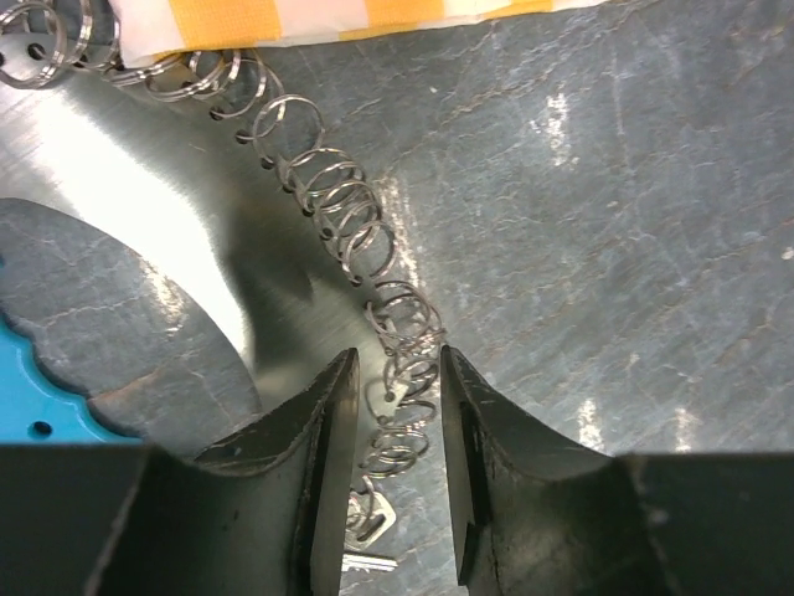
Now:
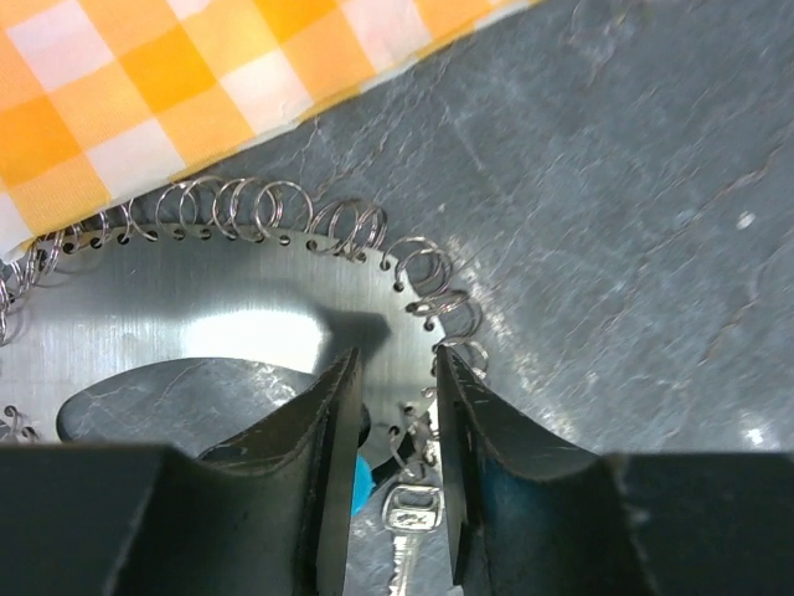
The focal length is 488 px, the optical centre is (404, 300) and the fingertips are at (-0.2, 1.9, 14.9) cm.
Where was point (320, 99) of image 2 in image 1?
[514, 3]
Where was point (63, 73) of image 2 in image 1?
out of view
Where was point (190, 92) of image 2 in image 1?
out of view
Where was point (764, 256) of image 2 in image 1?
[787, 289]
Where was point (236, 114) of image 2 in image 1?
out of view
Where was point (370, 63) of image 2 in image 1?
out of view
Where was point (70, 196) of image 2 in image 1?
[238, 13]
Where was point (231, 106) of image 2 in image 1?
out of view
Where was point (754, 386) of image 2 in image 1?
[740, 394]
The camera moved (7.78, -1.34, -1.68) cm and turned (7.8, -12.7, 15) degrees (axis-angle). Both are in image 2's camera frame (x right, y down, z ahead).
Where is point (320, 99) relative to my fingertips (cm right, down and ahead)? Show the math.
Same point in image 1: (514, 3)
Lens distortion: small
With the camera's turn undone = (514, 3) rotated by (-7.8, 12.7, -15) degrees = (547, 42)
Shift in x = 547 − 320 = 227 px
Pixels from centre = 547 − 404 = 143 px
Depth = (focal length × move right − pixels from centre × move ahead) / shift = (488 × 7.78 − 143 × (-1.68)) / 227 = (3796.64 − (-240.24)) / 227 = 4036.88 / 227 = 17.8 cm
Right of the camera = (x − centre x) × depth / focal length = (320 − 404) × 17.8 / 488 = -3.1 cm
Down from the camera = (y − centre y) × depth / focal length = (99 − 300) × 17.8 / 488 = -7.3 cm
From the fingertips = (right, down, depth) − fingertips = (-3.1, -7.3, 17.8) − (-0.2, 1.9, 14.9) = (-2.9, -9.2, 2.9) cm
Would closing now pinch that exact spot? no
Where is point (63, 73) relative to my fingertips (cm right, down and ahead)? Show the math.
Same point in image 1: out of view, so can't triangulate
Depth by eye ≈ 16.5 cm
Right of the camera ≈ -11.7 cm
Down from the camera ≈ -7.8 cm
From the fingertips = (right, down, depth) − fingertips = (-11.7, -7.8, 16.5) − (-0.2, 1.9, 14.9) = (-11.5, -9.7, 1.6) cm
Would closing now pinch that exact spot? no
